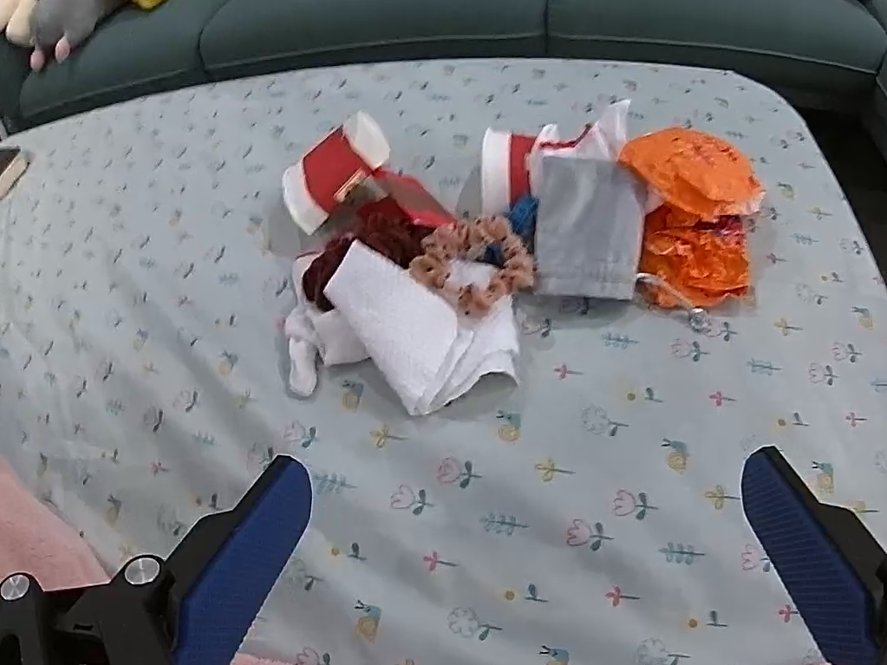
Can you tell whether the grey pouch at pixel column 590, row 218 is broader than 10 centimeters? No
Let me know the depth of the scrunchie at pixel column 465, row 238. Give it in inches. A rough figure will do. 14 inches
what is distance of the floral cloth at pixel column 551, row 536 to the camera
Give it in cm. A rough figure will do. 26 centimeters
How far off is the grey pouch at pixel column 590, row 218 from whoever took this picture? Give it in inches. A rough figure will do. 14 inches
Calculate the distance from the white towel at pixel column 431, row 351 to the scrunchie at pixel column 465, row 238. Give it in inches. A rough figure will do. 3 inches
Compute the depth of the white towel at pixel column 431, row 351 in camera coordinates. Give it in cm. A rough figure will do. 30 centimeters
